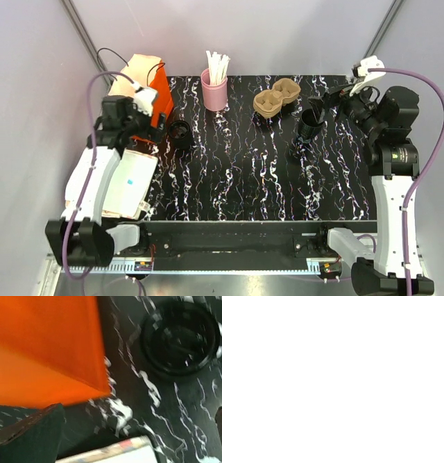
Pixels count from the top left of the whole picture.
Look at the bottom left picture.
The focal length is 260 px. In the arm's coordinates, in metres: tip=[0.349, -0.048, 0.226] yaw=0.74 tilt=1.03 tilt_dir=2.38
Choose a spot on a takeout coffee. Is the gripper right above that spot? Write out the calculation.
Takeout coffee: pixel (179, 337)
Spot straight below the gripper: (159, 418)
Error right in the image ≈ 0.027 m
Error up in the image ≈ 0.092 m
Image right, in the arm's axes = (cos(yaw), sin(yaw)) = (cos(0.74), sin(0.74)) = (0.738, 0.674)
Image up, in the arm's axes = (-sin(yaw), cos(yaw)) = (-0.674, 0.738)
Move = error right × image right + error up × image up = 0.027 × (0.738, 0.674) + 0.092 × (-0.674, 0.738) = (-0.042, 0.086) m
New position = tip + move = (0.349, -0.048) + (-0.042, 0.086) = (0.307, 0.038) m
Length of the move = √((-0.042)² + 0.086²) = 0.096 m
Lined up (within 0.02 m)? 0.096 ≥ 0.02, so no
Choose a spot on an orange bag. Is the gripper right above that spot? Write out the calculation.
Orange bag: pixel (30, 315)
Spot straight below the gripper: (159, 418)
Error right in the image ≈ -0.071 m
Error up in the image ≈ 0.060 m
Image right, in the arm's axes = (cos(yaw), sin(yaw)) = (cos(0.74), sin(0.74)) = (0.738, 0.674)
Image up, in the arm's axes = (-sin(yaw), cos(yaw)) = (-0.674, 0.738)
Move = error right × image right + error up × image up = -0.071 × (0.738, 0.674) + 0.060 × (-0.674, 0.738) = (-0.093, -0.004) m
New position = tip + move = (0.349, -0.048) + (-0.093, -0.004) = (0.256, -0.052) m
Length of the move = √((-0.093)² + (-0.004)²) = 0.093 m
Lined up (within 0.02 m)? 0.093 ≥ 0.02, so no
